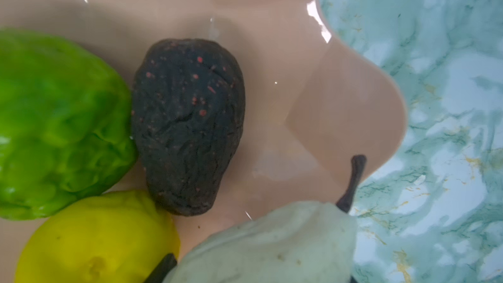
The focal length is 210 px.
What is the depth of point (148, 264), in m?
0.087
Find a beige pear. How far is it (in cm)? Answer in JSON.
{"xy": [255, 254], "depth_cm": 6.9}
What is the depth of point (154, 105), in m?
0.080
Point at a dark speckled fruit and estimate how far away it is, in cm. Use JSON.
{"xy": [188, 125], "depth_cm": 8.1}
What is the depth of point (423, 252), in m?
0.195
